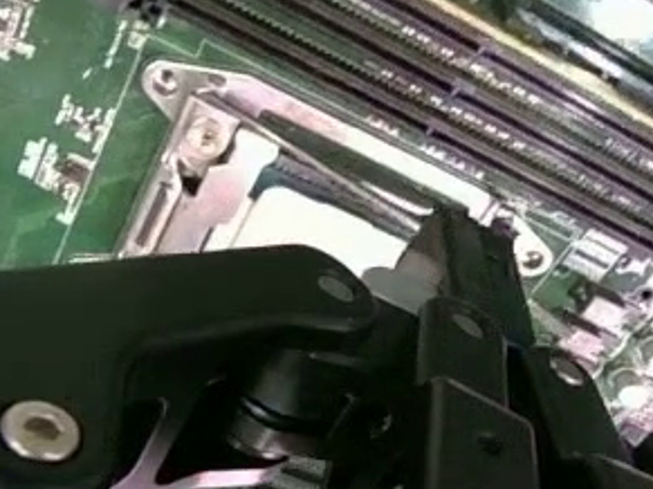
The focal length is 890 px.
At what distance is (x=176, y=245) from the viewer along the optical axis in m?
0.207

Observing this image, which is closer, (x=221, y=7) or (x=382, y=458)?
(x=382, y=458)

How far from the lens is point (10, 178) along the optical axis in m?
0.208

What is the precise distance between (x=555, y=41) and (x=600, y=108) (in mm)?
18

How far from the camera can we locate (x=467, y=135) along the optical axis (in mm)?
193

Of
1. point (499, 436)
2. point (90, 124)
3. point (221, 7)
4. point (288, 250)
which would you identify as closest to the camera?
point (499, 436)

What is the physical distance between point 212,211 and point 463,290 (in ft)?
0.275

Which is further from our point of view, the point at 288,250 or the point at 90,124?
the point at 90,124

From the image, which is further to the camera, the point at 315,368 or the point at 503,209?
the point at 503,209

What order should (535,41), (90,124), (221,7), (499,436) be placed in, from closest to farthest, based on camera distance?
(499,436)
(535,41)
(221,7)
(90,124)

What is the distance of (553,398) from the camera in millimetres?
114

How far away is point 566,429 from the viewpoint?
0.107 meters

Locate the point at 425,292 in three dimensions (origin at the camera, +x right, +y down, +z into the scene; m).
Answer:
(0.015, 0.007, 0.134)

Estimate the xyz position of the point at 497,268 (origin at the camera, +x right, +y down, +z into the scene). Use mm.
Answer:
(28, 4, 145)

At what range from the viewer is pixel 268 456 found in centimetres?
10.8

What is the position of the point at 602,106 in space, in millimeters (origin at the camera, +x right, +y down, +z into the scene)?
(59, -29, 188)

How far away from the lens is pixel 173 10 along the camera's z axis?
0.179 metres

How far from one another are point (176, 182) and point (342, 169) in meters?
0.037

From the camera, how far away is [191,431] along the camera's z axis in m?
0.107

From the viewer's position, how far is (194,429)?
10.7 centimetres

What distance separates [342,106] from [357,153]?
1.1 cm

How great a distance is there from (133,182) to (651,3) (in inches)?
4.61

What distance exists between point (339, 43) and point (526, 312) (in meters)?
0.076
